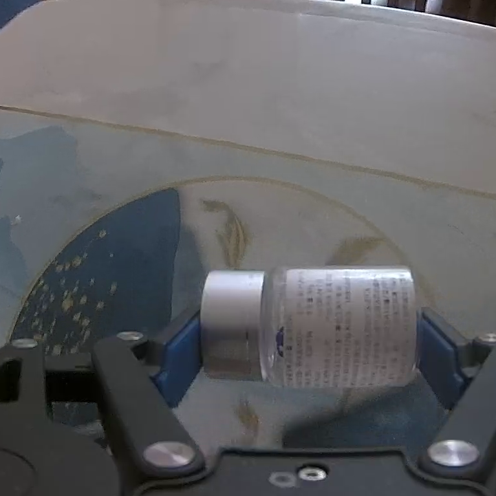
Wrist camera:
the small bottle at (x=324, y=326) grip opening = 1.3 inches
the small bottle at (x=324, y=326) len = 2.2 inches
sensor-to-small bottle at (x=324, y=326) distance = 4.8 inches
